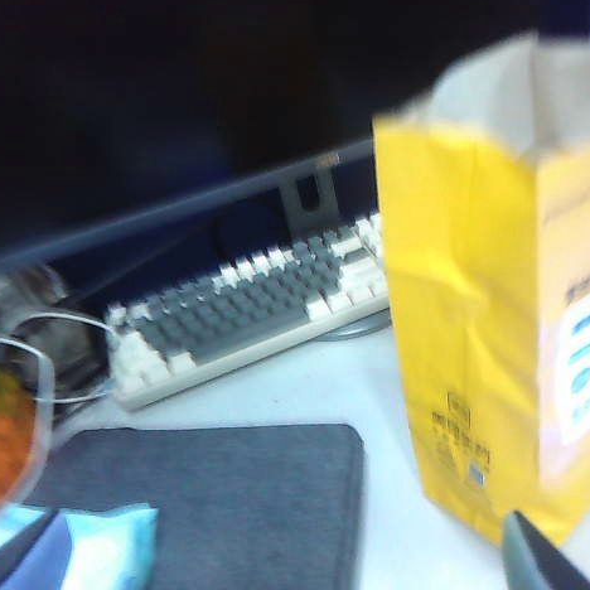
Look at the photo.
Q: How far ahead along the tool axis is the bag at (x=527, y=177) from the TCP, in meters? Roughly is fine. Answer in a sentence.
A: The forward offset of the bag at (x=527, y=177) from the gripper's fingertips along the gripper's pointing direction is 0.14 m.
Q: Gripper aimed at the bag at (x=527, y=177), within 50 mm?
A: Nope
